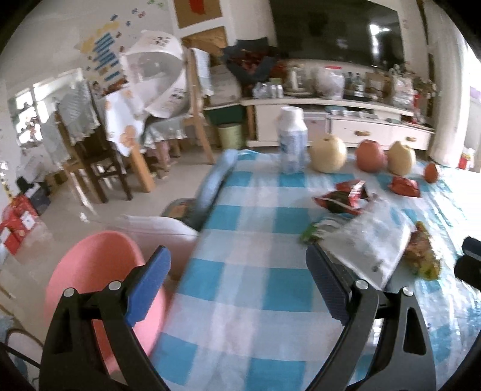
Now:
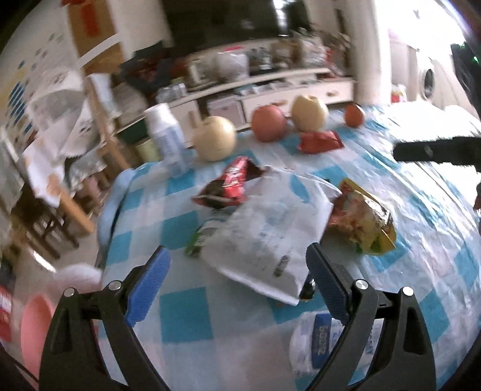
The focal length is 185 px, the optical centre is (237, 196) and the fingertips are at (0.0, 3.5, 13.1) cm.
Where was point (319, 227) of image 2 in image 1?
[401, 248]
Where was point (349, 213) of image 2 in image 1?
[418, 245]
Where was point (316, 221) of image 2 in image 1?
[401, 243]
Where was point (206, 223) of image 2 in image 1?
[323, 220]
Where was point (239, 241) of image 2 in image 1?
[355, 240]
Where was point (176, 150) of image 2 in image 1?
[297, 152]
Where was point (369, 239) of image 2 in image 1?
[426, 267]
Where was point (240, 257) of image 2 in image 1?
[353, 252]
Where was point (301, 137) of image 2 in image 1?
[393, 178]
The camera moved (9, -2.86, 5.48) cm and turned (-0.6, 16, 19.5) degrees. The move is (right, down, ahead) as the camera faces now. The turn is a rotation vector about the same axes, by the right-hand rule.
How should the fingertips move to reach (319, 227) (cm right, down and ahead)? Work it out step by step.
Same point in image 1: (401, 248)
Lens distortion: too large to triangulate
Depth: about 15.1 cm
Right of the camera: about 7.2 cm
Down from the camera: about 2.8 cm
From the fingertips = (right, down, depth) - fingertips = (7.2, 2.8, 15.1) - (0.0, 3.5, 13.1) = (7.2, -0.7, 2.0) cm
Between the fingers? no
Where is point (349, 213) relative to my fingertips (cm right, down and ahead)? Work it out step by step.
Same point in image 1: (418, 245)
Lens distortion: too large to triangulate
Depth: about 15.3 cm
Right of the camera: about 10.7 cm
Down from the camera: about 1.6 cm
From the fingertips = (right, down, depth) - fingertips = (10.7, 1.6, 15.3) - (0.0, 3.5, 13.1) = (10.7, -1.9, 2.2) cm
Between the fingers? no
